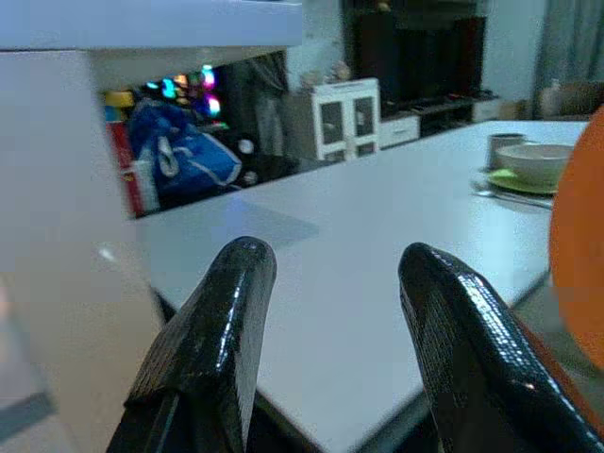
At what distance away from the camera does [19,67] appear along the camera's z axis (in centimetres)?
20.9

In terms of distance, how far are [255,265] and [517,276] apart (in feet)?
1.443

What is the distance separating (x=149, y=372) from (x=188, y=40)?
0.304m

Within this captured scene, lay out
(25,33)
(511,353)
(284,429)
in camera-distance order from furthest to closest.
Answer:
1. (284,429)
2. (25,33)
3. (511,353)

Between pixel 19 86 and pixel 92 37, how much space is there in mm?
67

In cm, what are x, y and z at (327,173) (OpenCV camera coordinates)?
(6.6, -14.4, 103.4)

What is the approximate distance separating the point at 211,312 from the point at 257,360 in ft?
0.078

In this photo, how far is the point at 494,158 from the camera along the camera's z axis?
886 mm

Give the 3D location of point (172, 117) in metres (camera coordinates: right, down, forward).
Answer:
(-0.337, -0.281, 0.978)

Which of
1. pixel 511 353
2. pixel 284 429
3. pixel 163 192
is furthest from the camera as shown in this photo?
pixel 163 192

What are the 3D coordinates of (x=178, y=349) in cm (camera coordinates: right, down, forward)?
(-2.0, 2.0, 6.2)

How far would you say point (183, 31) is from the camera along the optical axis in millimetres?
294

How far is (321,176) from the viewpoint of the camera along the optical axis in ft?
3.306

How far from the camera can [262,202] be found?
0.857m

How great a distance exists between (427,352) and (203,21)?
30.1 centimetres

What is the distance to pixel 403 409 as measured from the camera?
0.277 metres

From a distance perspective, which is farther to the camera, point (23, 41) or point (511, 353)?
point (23, 41)

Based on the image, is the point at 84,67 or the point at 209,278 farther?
the point at 84,67

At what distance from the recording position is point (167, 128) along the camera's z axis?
960 mm

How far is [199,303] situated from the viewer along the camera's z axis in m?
0.071

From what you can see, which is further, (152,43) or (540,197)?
(540,197)

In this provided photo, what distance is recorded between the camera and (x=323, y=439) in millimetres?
259

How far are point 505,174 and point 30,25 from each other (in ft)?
2.743
